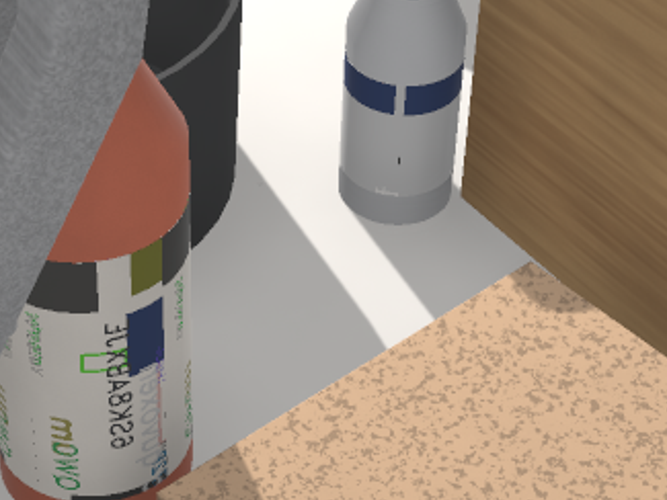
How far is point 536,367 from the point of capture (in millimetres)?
721

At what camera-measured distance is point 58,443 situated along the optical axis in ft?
2.266

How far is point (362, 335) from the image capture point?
2.609ft

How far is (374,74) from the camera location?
79.6 centimetres

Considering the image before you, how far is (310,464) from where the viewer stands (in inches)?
26.94

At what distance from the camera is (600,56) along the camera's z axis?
2.447ft

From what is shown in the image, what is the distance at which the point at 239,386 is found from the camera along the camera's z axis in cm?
77.3
